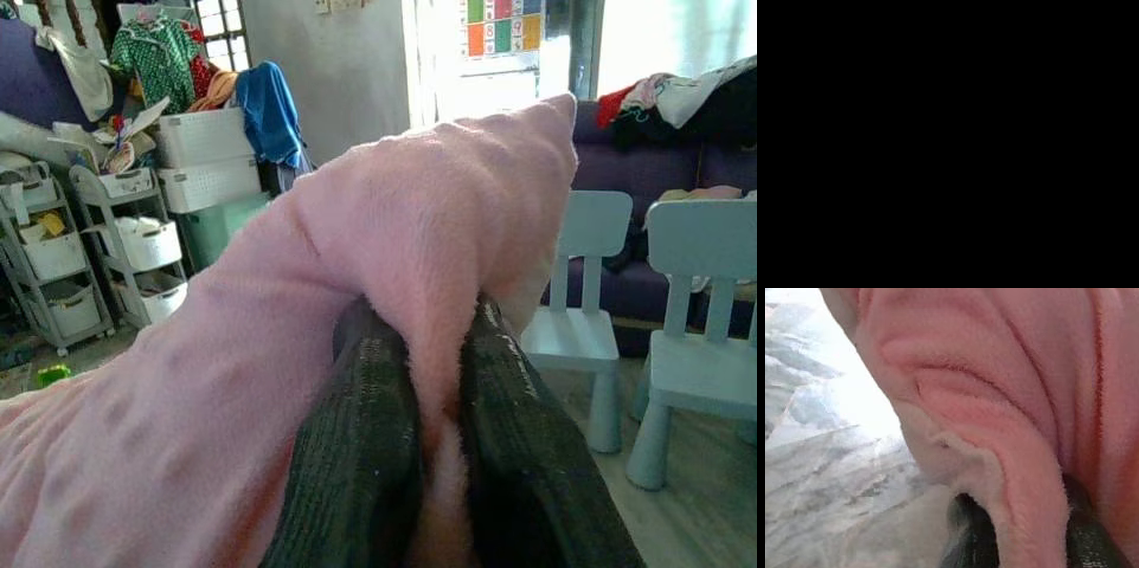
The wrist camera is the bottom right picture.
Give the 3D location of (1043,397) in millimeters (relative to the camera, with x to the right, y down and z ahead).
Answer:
(20, -7, 93)

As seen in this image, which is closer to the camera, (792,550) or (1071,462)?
(1071,462)

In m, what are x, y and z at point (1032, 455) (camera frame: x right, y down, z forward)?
(0.014, 0.005, 0.073)

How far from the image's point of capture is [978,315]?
9.9 centimetres

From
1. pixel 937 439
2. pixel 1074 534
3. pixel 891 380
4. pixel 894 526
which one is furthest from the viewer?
pixel 894 526

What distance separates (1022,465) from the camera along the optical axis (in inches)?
2.70

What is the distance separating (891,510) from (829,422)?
1.187ft

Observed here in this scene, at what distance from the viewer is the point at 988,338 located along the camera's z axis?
95mm

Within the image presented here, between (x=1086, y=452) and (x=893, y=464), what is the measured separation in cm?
121.6

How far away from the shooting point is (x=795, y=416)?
1296mm

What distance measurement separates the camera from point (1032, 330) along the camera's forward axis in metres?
0.097

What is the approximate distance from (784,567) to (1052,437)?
0.962 metres

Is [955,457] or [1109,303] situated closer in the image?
[955,457]

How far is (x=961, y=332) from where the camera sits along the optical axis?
98mm

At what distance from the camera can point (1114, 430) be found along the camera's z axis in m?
0.092

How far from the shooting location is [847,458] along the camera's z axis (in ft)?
4.061

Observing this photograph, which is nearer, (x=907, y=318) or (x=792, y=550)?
(x=907, y=318)

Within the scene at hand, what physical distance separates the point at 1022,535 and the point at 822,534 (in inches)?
40.71

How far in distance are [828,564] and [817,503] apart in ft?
0.578

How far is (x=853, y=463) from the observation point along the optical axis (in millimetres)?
1230

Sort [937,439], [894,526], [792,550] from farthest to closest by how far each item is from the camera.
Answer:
[894,526]
[792,550]
[937,439]

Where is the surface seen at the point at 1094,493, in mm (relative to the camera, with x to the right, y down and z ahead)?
(31, 14, 88)

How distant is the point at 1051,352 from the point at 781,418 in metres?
1.276
